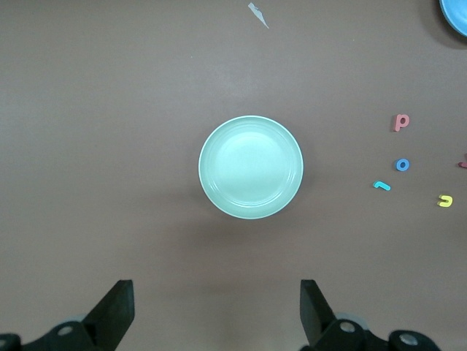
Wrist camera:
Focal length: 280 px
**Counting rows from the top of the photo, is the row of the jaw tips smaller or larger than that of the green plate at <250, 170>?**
Larger.

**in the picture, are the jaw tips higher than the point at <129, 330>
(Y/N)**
Y.

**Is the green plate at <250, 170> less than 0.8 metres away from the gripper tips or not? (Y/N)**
Y.

